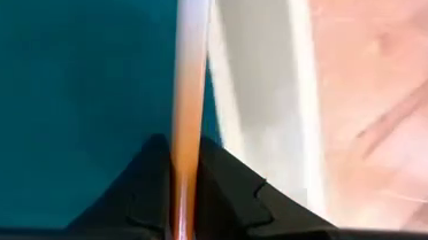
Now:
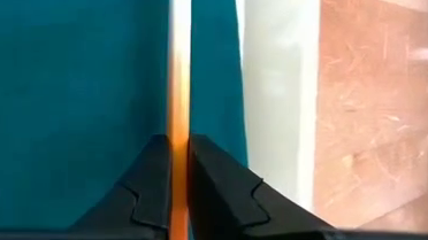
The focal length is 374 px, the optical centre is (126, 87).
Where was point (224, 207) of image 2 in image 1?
on the gripper
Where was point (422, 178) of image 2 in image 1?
out of view
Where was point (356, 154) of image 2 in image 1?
[384, 32]
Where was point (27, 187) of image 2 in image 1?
[6, 216]
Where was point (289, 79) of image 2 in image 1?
[277, 1]
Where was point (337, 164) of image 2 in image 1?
[361, 53]
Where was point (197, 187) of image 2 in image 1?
on the gripper
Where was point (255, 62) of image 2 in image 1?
out of view
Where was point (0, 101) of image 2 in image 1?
out of view
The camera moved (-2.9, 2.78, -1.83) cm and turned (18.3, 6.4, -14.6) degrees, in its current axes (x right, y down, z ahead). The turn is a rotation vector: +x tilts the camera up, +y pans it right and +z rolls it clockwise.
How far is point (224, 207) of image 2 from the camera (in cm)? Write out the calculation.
Match in image 1: it moves with the camera, so can't triangulate
Depth by eye: about 6.5 cm
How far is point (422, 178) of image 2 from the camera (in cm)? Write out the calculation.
Match in image 1: out of view, so can't triangulate
Depth by eye: about 29.3 cm
